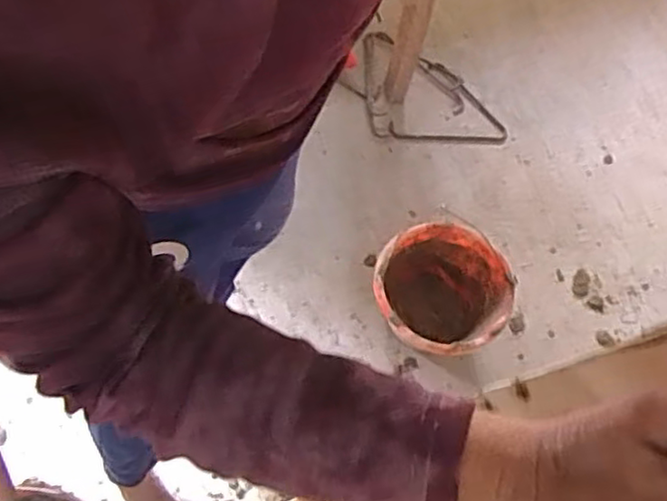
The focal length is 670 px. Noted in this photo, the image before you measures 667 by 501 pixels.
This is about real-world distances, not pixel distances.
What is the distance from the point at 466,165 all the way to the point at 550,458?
126.9 centimetres

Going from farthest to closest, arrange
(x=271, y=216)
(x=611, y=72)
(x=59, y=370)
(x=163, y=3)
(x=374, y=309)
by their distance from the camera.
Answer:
(x=611, y=72) > (x=374, y=309) > (x=271, y=216) > (x=59, y=370) > (x=163, y=3)

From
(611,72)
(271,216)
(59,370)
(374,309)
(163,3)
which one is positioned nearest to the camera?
(163,3)

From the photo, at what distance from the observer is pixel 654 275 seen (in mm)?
1431

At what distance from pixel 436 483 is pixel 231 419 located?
9.8cm

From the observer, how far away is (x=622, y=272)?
1429 mm

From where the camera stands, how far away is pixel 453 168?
1.473 meters

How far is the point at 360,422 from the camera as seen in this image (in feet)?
0.981

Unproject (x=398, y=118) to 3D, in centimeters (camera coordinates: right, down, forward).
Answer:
(14.0, -28.8, 151.0)

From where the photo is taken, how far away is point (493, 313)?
1212 millimetres

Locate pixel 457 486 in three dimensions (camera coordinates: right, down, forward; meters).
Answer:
(0.051, 0.098, 0.279)

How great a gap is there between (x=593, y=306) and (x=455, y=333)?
0.301 meters

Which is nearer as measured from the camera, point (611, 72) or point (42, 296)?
point (42, 296)

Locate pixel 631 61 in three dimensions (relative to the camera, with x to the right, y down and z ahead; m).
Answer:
(0.693, -0.439, 1.648)

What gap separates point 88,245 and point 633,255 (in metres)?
1.372

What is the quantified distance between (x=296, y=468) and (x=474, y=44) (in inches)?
58.57

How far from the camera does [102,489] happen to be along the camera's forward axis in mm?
1142

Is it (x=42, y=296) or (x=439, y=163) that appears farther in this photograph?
(x=439, y=163)

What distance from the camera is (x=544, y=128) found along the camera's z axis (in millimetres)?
1561

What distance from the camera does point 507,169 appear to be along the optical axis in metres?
1.505

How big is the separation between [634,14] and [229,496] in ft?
4.740

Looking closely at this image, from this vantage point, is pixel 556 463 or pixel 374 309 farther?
pixel 374 309

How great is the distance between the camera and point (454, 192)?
1450 millimetres
